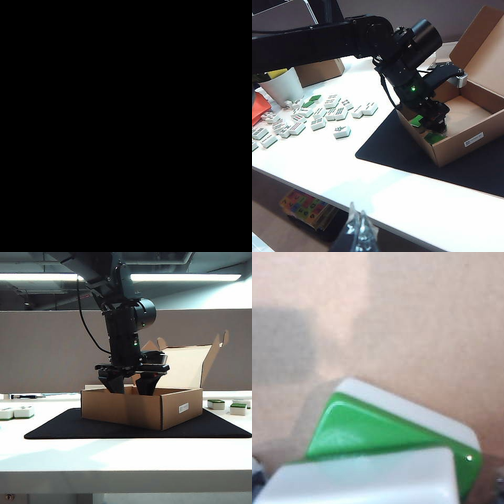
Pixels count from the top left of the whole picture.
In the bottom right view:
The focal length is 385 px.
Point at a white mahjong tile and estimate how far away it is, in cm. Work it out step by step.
Position in the image: (358, 494)
Edges: (261, 491), (458, 491)
Span in the image = 458 - 261 = 197 px
Physical span: about 4.3 cm
Distance = focal length * physical span / span in the image = 385 * 4.3 / 197 = 8.4 cm
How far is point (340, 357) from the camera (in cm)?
11.9
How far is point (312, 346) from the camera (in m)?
0.119
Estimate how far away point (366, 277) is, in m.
0.115
